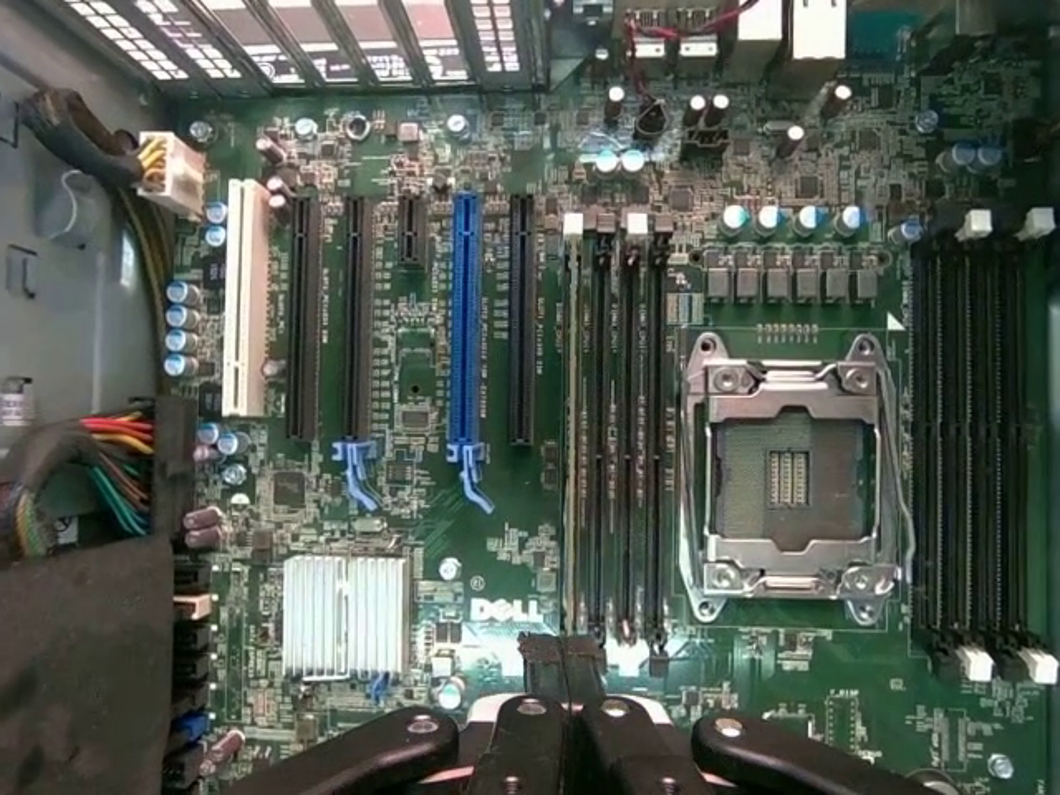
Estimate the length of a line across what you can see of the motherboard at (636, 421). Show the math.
True size ≈ 30.6 cm
Opposite edges: (203, 426), (1043, 418)
Apparent size = √((1043 − 203)² + (426 − 418)²) = 840 px
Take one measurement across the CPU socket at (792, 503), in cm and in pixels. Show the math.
True size ≈ 8.4 cm
Opposite edges: (790, 598), (795, 362)
Apparent size = √((795 − 790)² + (598 − 362)²) = 236 px
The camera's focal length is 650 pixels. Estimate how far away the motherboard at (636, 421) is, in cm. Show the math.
Distance from the camera = focal length × true size / apparent size = 650 × 30.6 / 840 = 23.7 cm
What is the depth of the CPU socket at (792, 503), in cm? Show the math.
Distance from the camera = focal length × true size / apparent size = 650 × 8.4 / 236 = 23.1 cm
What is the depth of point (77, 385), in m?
0.214
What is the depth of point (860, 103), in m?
0.239
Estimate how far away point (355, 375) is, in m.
0.239
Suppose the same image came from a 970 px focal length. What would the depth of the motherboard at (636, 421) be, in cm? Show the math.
Distance from the camera = focal length × true size / apparent size = 970 × 30.6 / 840 = 35.3 cm
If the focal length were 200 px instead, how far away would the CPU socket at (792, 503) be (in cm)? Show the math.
Distance from the camera = focal length × true size / apparent size = 200 × 8.4 / 236 = 7.1 cm
